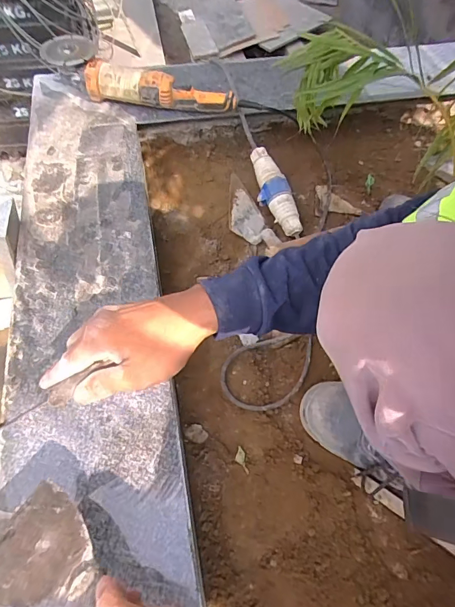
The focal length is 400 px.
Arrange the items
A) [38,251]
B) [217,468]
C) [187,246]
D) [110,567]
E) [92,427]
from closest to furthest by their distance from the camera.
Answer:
[110,567]
[92,427]
[217,468]
[38,251]
[187,246]

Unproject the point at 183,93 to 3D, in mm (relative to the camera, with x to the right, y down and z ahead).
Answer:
(-92, -437, 818)

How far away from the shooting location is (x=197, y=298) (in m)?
0.33

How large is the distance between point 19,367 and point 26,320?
7.3 cm

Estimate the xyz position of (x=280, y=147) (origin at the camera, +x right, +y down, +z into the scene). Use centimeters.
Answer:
(12.1, -35.5, 90.7)

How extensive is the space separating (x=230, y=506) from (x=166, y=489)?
0.12m

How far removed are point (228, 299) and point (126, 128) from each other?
654 mm

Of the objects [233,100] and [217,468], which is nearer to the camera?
[217,468]

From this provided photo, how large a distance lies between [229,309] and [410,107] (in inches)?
35.35

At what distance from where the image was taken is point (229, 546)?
1.679 ft

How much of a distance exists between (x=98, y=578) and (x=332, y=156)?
857 mm

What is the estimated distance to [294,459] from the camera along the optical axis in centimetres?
58.0

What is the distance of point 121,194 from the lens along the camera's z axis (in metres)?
0.71

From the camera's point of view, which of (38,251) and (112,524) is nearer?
(112,524)

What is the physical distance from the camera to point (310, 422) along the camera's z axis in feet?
1.90

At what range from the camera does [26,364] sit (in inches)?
20.99

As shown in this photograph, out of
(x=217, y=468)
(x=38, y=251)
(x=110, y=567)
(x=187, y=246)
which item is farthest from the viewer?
(x=187, y=246)

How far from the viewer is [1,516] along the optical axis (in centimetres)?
44.2

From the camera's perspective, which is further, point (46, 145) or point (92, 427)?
point (46, 145)

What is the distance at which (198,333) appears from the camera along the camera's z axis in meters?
0.33

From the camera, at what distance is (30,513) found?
1.214 feet

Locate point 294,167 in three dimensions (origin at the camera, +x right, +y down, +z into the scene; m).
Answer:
(0.147, -0.302, 0.883)

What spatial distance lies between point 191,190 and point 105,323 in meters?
0.60
